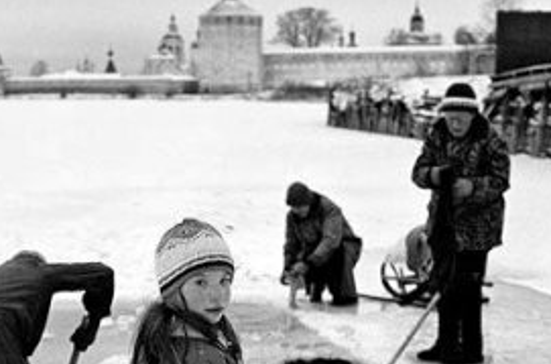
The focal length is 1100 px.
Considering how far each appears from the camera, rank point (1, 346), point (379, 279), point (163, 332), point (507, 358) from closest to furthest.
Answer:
point (163, 332) < point (1, 346) < point (507, 358) < point (379, 279)

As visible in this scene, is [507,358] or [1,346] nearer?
[1,346]

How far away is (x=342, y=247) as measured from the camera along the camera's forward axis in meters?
8.98

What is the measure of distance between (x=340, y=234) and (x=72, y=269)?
4.95 meters

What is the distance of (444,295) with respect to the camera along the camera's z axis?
22.8 ft

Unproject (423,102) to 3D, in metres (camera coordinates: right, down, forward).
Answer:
(3.22, -1.71, 24.48)

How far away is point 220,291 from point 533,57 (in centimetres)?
3211

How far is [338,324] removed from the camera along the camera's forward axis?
27.1 feet

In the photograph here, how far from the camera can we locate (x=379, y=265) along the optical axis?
11.1 meters

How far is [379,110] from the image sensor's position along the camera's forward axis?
103ft

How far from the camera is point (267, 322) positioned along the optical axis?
830 centimetres

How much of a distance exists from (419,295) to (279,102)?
62491 mm

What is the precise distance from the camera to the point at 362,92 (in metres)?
35.7

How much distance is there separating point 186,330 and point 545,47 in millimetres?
32596

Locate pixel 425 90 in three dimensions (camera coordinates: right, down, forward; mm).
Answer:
(4192, -2535, 31508)

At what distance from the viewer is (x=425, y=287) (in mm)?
9160

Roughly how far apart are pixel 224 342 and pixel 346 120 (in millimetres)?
33325

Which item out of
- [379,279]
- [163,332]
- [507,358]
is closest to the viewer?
[163,332]

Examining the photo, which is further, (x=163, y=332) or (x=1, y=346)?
(x=1, y=346)

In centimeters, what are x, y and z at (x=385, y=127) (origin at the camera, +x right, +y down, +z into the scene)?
(295, -146, 3028)

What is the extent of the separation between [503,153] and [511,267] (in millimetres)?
4605

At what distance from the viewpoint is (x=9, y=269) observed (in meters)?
4.06
